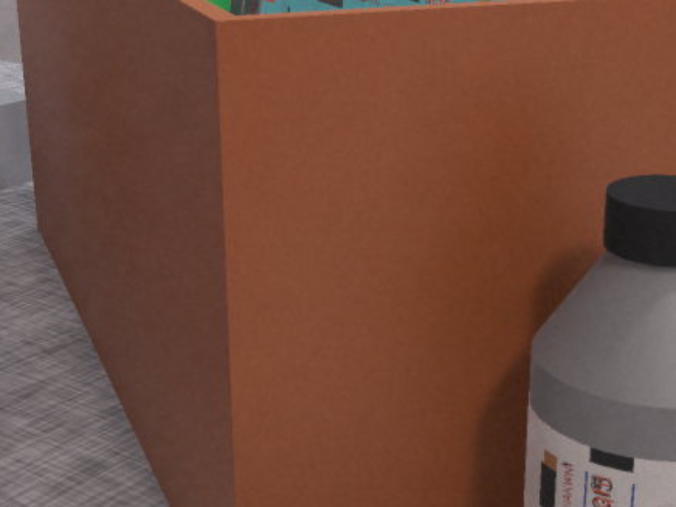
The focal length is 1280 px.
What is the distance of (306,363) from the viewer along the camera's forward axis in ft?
1.051

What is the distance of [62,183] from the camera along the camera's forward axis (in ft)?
1.879

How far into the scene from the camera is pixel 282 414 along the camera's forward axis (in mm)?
323

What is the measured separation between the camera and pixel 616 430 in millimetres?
282

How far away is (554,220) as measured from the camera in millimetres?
333

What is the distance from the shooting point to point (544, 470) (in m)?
0.302

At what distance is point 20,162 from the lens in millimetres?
773

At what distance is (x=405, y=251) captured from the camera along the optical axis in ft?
1.051
